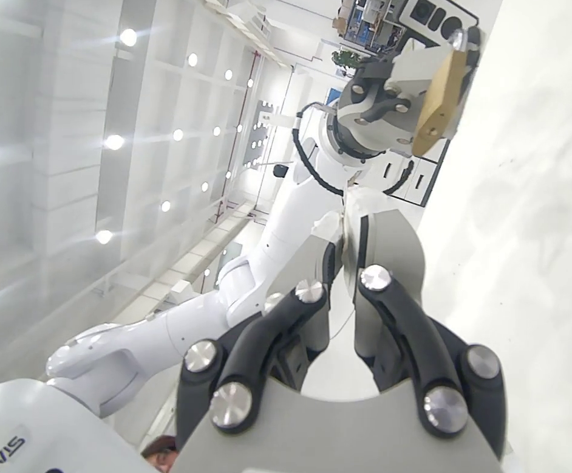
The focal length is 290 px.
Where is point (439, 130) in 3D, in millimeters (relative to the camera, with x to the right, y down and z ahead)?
(75, -51, 127)

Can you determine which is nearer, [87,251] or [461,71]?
[461,71]

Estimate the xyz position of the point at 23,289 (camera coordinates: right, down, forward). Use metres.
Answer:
(-2.931, 0.597, 3.599)

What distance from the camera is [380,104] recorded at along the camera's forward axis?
0.572 feet

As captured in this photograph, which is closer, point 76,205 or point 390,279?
point 390,279

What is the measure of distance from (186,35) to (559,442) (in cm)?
541.5

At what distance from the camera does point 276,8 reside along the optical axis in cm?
444.3

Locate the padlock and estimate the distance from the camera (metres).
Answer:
[441, 101], 0.119 metres

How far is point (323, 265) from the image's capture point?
0.10 metres

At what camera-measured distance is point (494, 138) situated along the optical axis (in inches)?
14.84

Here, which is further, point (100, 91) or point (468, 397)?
point (100, 91)

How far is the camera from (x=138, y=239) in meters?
4.99

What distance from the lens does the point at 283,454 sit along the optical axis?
0.189 feet

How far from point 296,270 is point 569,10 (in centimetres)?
46.7

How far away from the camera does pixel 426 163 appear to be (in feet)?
5.91

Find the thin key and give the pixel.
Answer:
(350, 225)

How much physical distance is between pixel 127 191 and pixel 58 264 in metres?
1.24

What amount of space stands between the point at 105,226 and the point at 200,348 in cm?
490.0

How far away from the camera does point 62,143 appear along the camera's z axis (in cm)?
339.7
